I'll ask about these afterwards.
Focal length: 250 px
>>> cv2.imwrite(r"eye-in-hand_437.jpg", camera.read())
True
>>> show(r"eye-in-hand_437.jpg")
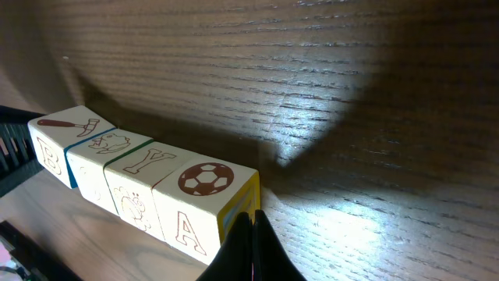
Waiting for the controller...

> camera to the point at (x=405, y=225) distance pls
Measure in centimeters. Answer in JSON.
{"estimate_cm": 8.1}
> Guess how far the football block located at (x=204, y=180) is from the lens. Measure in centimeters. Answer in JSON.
{"estimate_cm": 9.7}
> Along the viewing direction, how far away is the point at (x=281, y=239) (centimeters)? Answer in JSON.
{"estimate_cm": 11.3}
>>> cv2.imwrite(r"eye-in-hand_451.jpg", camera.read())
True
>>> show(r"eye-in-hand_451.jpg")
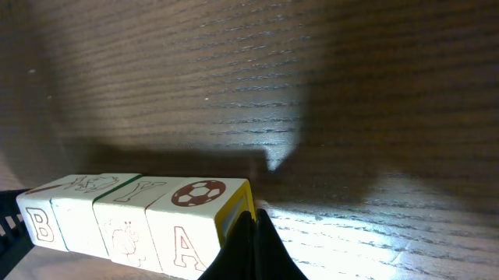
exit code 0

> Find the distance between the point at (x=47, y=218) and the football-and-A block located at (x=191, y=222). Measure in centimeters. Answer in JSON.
{"estimate_cm": 8.5}
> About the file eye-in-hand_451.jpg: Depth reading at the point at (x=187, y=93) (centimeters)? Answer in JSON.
{"estimate_cm": 10.5}
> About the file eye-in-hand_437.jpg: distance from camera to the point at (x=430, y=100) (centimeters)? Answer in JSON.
{"estimate_cm": 6.3}
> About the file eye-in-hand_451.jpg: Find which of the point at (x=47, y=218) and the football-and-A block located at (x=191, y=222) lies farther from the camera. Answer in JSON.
{"estimate": "point at (x=47, y=218)"}
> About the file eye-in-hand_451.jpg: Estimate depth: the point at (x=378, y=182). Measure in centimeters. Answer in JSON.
{"estimate_cm": 8.4}
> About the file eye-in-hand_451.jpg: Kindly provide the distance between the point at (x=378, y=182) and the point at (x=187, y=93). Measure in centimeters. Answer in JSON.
{"estimate_cm": 7.9}
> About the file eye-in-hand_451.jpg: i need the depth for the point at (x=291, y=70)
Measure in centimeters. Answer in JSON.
{"estimate_cm": 8.6}
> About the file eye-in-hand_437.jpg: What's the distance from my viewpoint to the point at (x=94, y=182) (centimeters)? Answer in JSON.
{"estimate_cm": 11.6}
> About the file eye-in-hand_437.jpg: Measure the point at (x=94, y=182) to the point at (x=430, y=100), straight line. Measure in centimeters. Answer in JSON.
{"estimate_cm": 13.2}
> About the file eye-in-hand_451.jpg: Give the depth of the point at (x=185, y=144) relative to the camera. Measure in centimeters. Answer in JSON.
{"estimate_cm": 11.3}
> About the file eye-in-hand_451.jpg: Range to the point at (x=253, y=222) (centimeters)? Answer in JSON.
{"estimate_cm": 8.3}
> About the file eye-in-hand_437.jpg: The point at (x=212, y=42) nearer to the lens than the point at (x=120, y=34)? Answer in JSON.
{"estimate": true}
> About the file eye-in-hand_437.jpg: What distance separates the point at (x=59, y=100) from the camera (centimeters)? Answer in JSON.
{"estimate_cm": 16.7}
